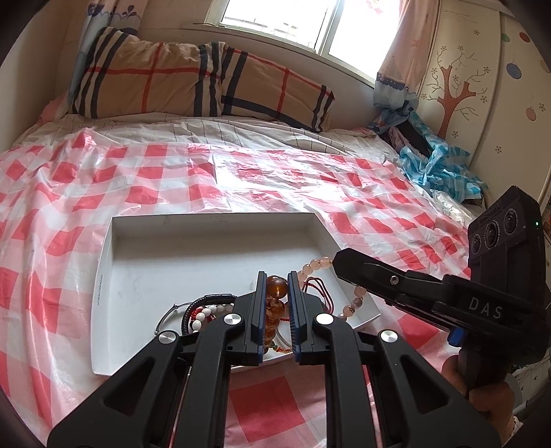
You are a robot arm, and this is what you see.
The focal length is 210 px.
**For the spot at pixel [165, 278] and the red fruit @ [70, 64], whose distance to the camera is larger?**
Not in this picture.

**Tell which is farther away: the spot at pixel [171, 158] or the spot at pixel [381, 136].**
spot at pixel [381, 136]

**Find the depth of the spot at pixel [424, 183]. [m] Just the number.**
0.813

